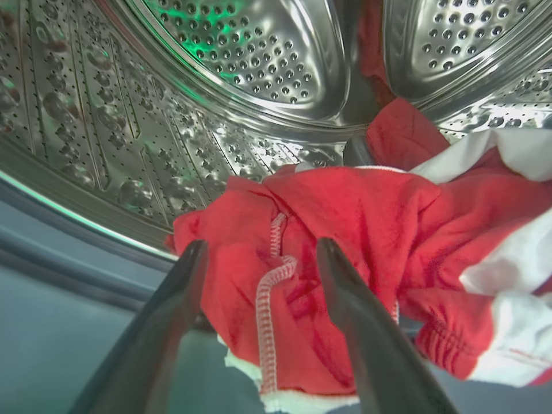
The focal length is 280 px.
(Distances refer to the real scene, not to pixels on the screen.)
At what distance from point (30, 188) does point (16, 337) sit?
0.256 feet

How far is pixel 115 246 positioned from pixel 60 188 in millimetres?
49

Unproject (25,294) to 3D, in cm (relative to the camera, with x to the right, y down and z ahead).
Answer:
(-12.0, 4.2, 12.3)

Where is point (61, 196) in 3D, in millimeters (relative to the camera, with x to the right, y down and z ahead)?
(-129, -6, 158)

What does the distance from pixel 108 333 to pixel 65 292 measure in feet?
0.102

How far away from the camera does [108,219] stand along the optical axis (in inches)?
6.75

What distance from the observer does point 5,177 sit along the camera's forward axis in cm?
13.4

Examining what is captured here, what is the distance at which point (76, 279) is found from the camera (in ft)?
0.469

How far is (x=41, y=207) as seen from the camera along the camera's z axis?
0.144 meters

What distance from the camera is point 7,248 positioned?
0.123 m

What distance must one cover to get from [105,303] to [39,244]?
0.152 feet

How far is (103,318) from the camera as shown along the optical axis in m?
0.141

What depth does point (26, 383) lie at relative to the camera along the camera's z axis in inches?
4.33

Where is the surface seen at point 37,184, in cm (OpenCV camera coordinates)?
(-13.7, -1.3, 14.9)

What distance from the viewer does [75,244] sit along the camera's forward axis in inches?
5.94

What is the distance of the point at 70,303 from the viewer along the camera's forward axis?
0.445 feet
